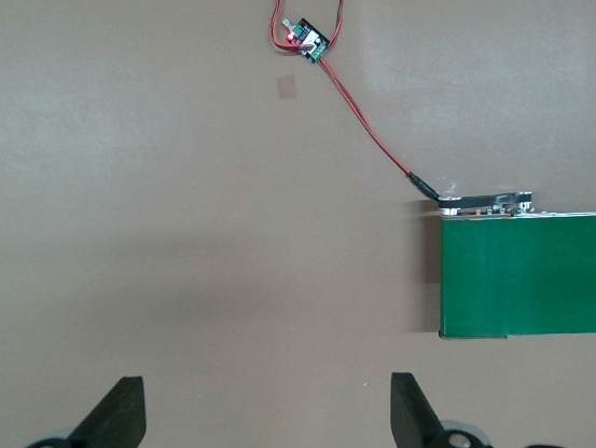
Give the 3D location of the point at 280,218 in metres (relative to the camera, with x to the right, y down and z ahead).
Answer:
(-0.024, -0.007, 0.585)

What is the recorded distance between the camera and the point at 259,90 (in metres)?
0.560

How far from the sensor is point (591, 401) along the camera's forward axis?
1.958ft

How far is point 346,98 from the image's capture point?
55.5 cm

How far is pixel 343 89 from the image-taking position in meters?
0.553

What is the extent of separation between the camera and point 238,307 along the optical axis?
0.608 meters

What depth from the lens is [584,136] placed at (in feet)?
1.783

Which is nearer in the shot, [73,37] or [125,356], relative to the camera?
[73,37]

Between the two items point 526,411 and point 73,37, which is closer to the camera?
point 73,37

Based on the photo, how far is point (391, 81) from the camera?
54.8 centimetres

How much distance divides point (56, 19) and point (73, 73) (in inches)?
2.86

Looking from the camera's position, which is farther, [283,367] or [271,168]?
[283,367]

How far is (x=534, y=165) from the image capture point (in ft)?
1.815

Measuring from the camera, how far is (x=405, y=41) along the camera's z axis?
1.769ft

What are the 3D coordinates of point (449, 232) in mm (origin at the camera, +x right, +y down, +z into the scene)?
(185, 11, 507)

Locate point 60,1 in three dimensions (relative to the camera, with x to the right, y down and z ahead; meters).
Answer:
(-0.319, -0.298, 0.556)

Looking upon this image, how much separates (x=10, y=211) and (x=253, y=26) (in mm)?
440

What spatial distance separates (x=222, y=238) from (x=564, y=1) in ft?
1.758

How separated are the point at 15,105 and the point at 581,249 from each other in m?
0.768

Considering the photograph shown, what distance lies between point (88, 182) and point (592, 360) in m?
0.759

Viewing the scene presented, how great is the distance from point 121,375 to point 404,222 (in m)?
0.482
